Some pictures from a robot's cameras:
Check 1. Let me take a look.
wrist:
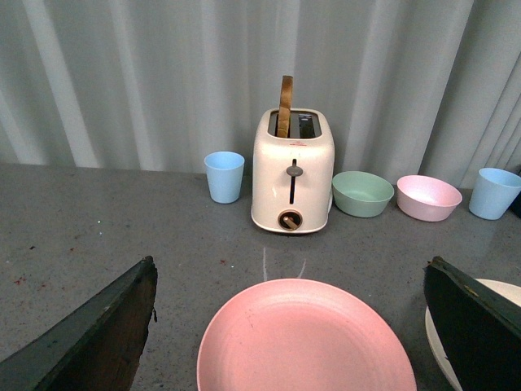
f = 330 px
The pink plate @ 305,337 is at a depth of 40 cm.
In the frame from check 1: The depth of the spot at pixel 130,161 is 78 cm.
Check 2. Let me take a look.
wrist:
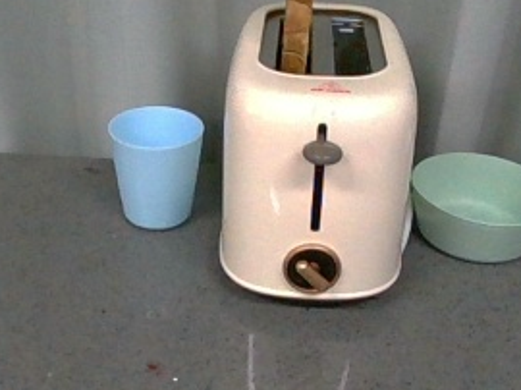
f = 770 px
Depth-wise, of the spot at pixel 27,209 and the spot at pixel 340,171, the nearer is the spot at pixel 340,171.
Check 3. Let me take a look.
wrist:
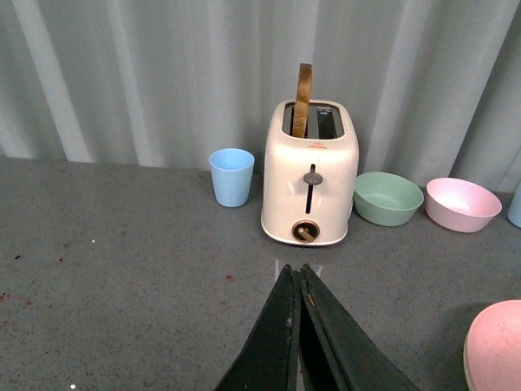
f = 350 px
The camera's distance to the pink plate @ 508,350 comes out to 38 cm.
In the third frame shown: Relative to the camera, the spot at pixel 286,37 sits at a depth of 58 cm.
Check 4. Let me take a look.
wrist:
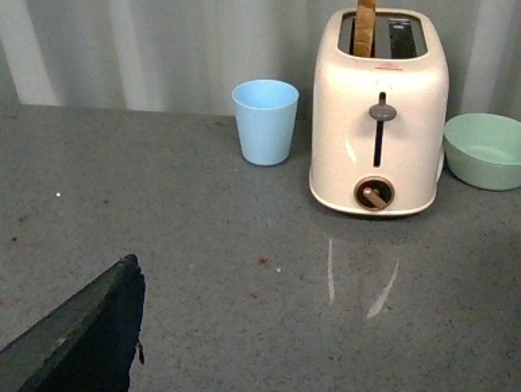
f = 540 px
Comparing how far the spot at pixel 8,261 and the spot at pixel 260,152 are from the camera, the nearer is the spot at pixel 8,261.
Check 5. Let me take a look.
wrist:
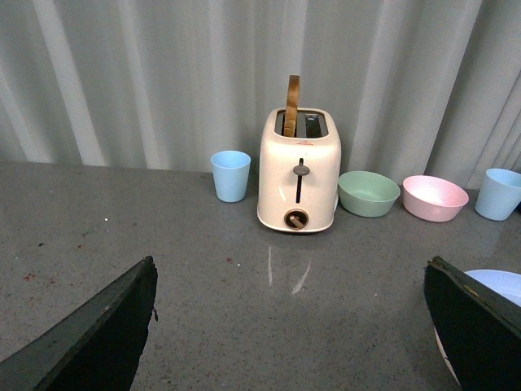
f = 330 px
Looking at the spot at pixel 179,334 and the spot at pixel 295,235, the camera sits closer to the spot at pixel 179,334.
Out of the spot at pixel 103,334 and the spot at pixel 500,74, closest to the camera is the spot at pixel 103,334.
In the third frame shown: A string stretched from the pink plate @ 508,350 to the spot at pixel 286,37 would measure 53 cm.
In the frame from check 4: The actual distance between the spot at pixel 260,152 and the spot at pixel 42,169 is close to 26 cm.
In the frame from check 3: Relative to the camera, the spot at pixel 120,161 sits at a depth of 76 cm.
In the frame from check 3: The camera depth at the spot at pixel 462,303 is 45 cm.
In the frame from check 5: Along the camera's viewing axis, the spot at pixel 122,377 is 8 cm out.
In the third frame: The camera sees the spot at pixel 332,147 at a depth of 46 cm.
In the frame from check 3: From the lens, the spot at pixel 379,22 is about 55 cm away.
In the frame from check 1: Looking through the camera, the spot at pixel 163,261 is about 50 cm away.
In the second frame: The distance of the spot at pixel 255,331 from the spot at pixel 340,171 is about 13 cm.
